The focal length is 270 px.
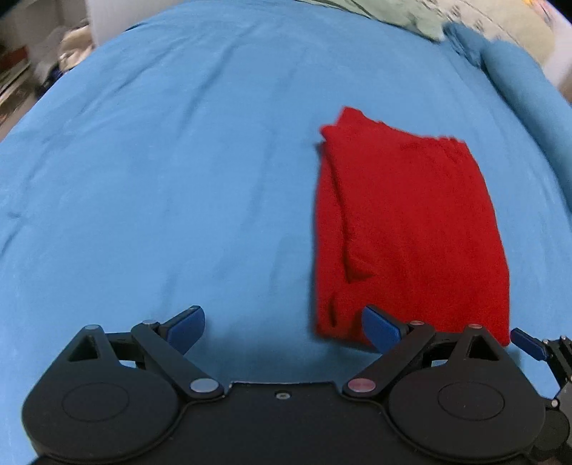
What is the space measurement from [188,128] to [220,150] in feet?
0.188

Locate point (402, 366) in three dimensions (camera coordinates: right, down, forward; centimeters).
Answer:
(3.5, 3.5, 6.9)

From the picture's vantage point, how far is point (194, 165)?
0.817 ft

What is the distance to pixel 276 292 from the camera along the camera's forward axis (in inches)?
8.12

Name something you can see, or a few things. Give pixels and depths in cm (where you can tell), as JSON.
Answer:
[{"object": "red garment", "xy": [408, 229], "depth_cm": 23.4}, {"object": "blue bed sheet", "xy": [178, 178], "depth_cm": 24.0}, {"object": "blue pillow", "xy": [528, 107]}]

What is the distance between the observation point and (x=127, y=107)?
0.280 metres

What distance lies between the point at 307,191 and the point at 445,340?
0.642 ft

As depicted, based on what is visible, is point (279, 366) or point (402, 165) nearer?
point (279, 366)

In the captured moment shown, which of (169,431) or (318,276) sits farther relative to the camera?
(318,276)

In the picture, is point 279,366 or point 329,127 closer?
point 279,366

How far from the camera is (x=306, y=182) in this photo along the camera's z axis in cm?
25.9

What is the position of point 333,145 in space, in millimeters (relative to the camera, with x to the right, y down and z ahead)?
(54, -118, 277)

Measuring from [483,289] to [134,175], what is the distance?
14.78 inches

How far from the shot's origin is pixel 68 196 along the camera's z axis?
214 mm

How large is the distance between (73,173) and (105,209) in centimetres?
8.6

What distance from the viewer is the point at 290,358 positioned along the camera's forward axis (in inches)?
7.31

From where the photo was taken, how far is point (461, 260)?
0.227 meters

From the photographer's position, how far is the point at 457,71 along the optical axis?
54.3 cm
